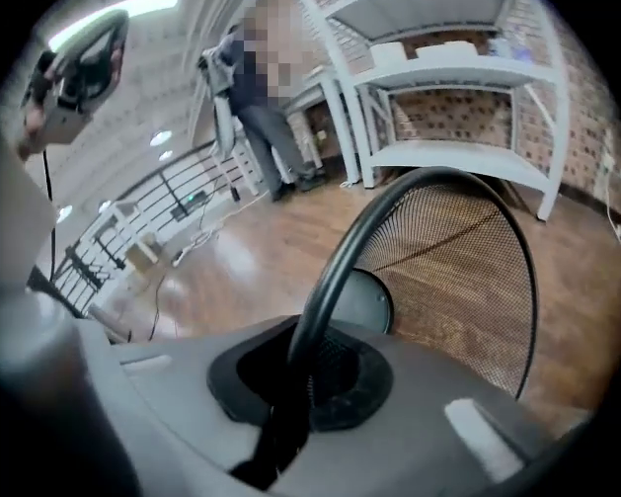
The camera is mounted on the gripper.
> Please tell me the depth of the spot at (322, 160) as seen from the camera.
1544 mm
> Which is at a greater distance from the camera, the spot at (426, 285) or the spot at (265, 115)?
The spot at (265, 115)
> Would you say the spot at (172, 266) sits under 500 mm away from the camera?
No
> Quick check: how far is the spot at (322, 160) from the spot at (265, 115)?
945 mm
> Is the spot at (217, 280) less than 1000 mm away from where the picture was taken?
Yes
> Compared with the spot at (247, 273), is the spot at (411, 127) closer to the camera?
No
